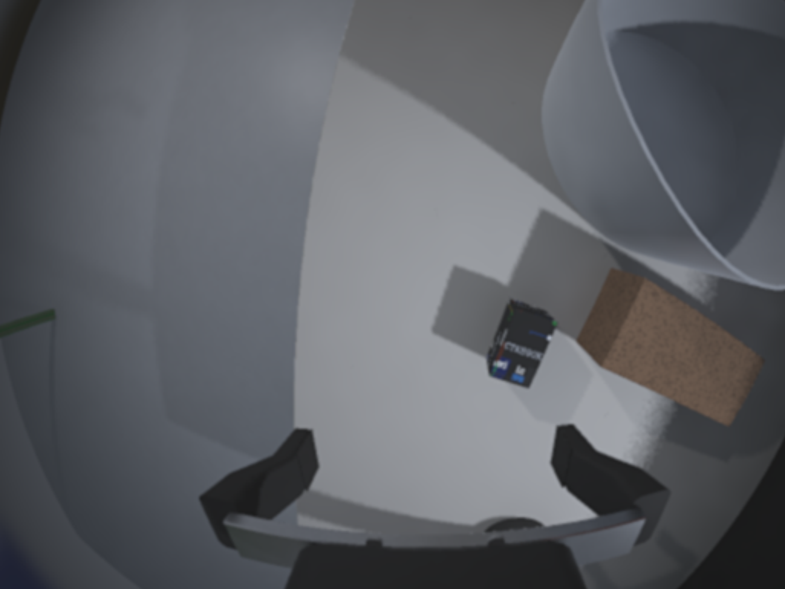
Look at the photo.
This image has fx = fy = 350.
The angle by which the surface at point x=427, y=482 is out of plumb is 90°.
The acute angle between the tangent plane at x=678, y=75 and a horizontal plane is 0°.
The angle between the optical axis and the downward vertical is 15°.
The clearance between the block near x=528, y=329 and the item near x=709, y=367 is 1.6 inches.
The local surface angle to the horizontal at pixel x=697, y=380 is 0°.
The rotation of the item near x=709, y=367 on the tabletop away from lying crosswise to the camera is 21°.
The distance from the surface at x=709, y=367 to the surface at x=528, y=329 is 7.1 inches.
